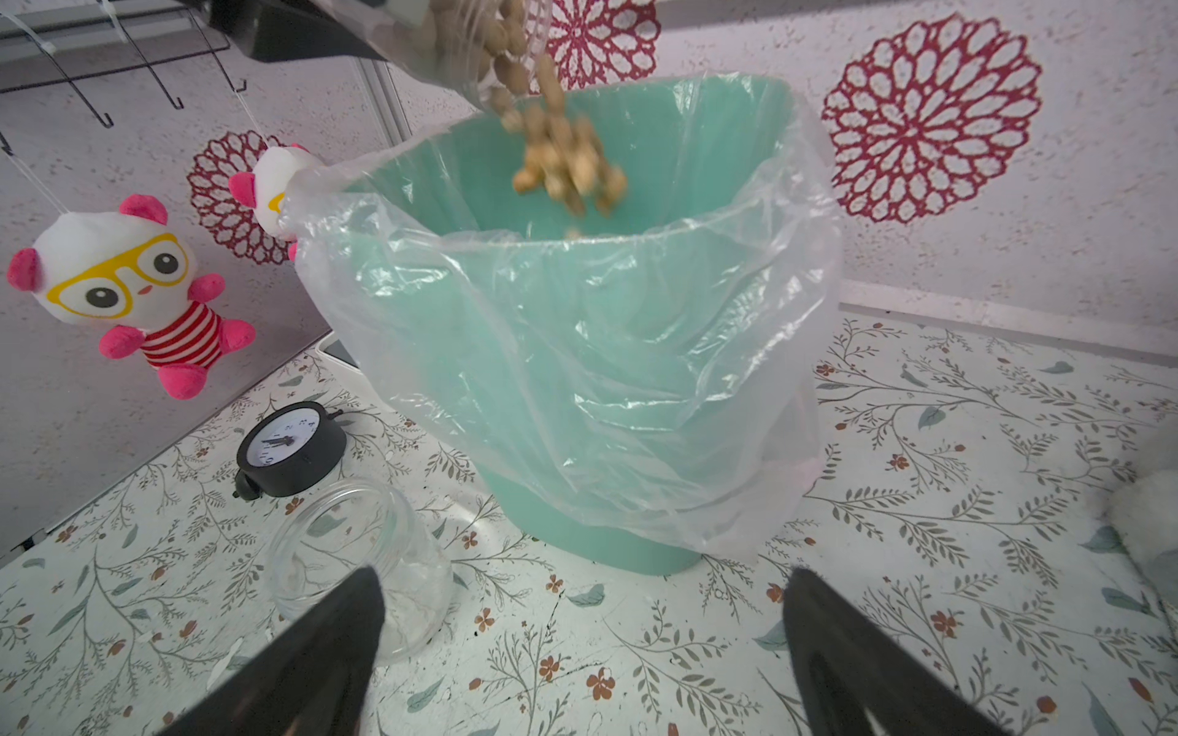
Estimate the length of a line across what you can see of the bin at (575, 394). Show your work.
True size ≈ 18.8 cm
Edges: (373, 388), (839, 284)
Size in the image = √((839 - 373)² + (388 - 284)²) = 477 px
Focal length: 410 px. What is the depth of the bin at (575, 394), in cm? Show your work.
Distance from the camera = focal length × true size / size in the image = 410 × 18.8 / 477 = 16.2 cm
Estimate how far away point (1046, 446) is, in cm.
32.6
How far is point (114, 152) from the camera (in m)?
0.461
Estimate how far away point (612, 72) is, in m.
0.506
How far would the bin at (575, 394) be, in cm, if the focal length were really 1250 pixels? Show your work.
Distance from the camera = focal length × true size / size in the image = 1250 × 18.8 / 477 = 49.3 cm
